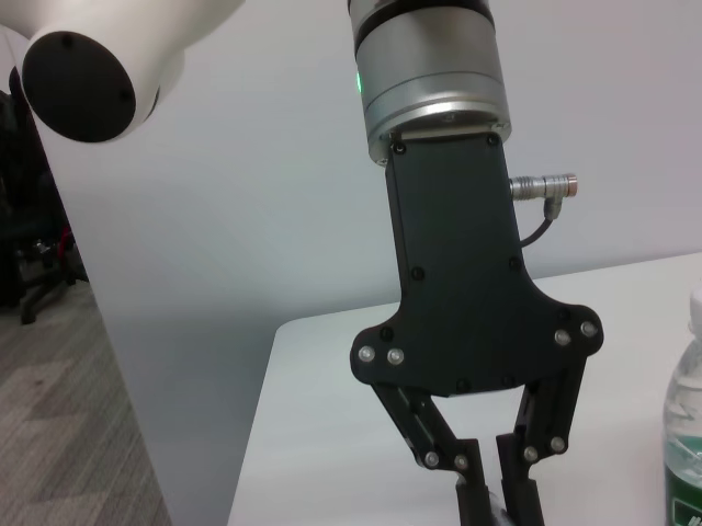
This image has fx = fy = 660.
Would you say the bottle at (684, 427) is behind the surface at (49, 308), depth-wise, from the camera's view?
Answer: Nope.
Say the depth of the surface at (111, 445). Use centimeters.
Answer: 226.1 centimeters.
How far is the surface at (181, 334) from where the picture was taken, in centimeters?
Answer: 84.6 centimeters.
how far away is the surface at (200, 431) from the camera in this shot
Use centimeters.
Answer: 89.9 centimeters.
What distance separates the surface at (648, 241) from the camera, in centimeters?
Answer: 82.1 centimeters.
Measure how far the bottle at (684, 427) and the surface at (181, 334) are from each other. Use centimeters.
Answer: 64.0 centimeters.
